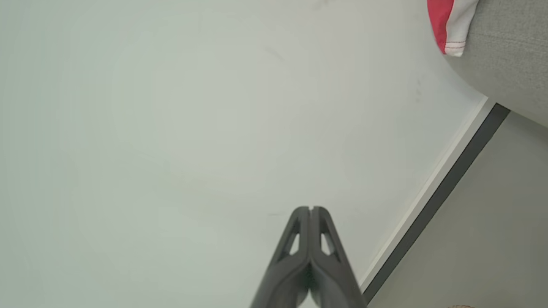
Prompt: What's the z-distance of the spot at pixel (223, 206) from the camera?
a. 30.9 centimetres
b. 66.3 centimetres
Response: b

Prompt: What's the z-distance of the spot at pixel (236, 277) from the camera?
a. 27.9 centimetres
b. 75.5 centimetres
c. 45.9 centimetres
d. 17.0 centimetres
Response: b

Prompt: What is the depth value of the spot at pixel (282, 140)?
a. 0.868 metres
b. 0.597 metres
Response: b

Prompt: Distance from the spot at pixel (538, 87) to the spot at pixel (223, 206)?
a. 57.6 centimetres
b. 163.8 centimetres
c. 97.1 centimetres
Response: a

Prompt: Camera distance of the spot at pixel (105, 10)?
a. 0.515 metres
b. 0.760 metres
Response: a

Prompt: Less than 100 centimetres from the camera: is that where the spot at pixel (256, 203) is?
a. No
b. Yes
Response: b

